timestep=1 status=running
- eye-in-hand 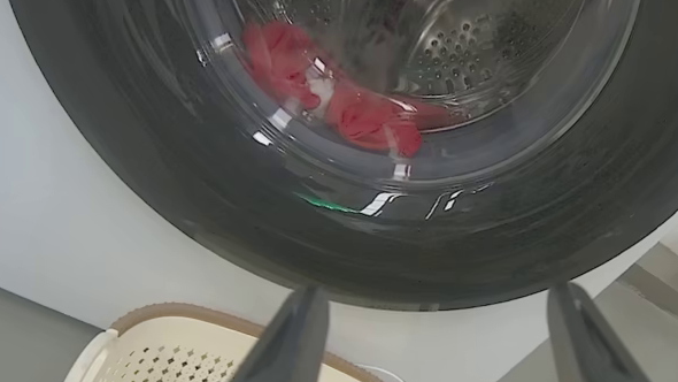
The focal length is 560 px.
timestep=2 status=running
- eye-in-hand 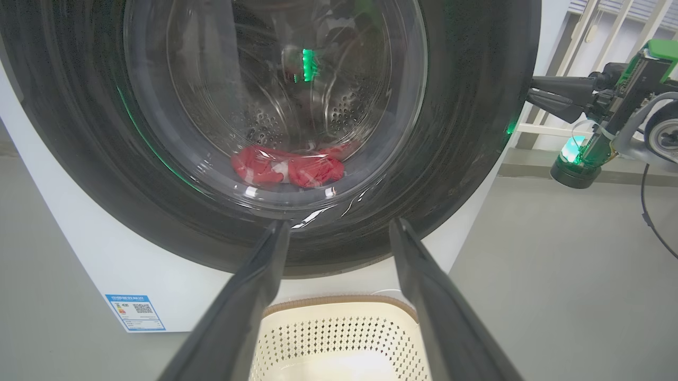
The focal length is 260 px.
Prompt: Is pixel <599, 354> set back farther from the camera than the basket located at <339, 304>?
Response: yes

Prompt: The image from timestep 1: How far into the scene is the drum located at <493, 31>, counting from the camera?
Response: Depth: 0.443m.

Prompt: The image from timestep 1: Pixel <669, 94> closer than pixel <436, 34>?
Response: yes

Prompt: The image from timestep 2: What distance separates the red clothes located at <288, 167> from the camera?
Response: It's roughly 0.395m from the lens.

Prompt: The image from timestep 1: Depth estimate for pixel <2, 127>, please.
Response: Roughly 0.486m from the viewpoint.

